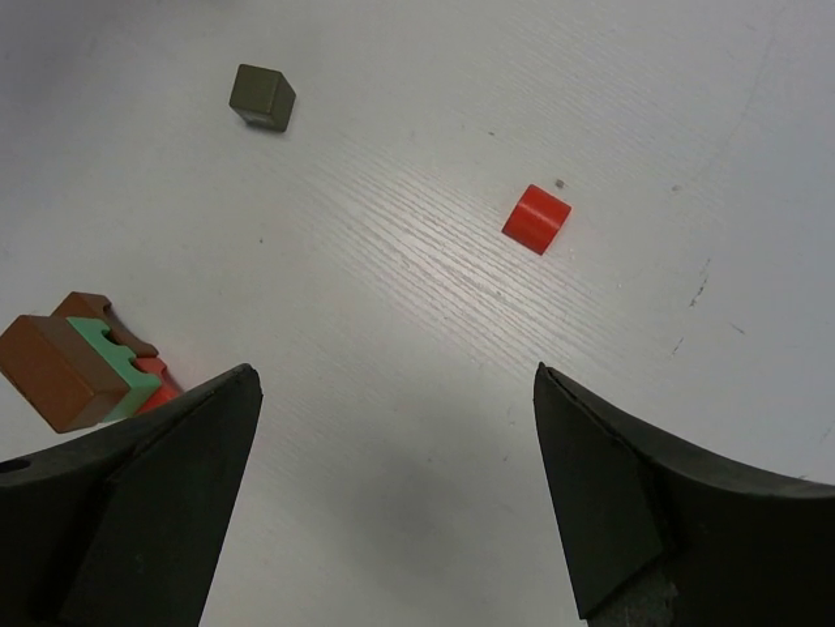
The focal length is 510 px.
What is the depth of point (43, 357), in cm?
26.2
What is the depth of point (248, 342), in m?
0.345
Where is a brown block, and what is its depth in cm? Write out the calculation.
Position in the image: (68, 382)
Edge pixels: (13, 322), (102, 418)
Apparent span = √((102 - 13)² + (418 - 322)²) = 131 px
Real span ≈ 6.7 cm
Distance = focal length · real span / apparent span = 510 · 6.7 / 131 = 26.1 cm
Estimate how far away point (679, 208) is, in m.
0.325
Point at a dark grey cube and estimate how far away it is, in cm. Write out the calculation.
Position in the image: (262, 98)
Edge pixels: (232, 90), (293, 105)
Apparent span = √((293 - 232)² + (105 - 90)²) = 63 px
Real span ≈ 3.9 cm
Distance = focal length · real span / apparent span = 510 · 3.9 / 63 = 31.6 cm
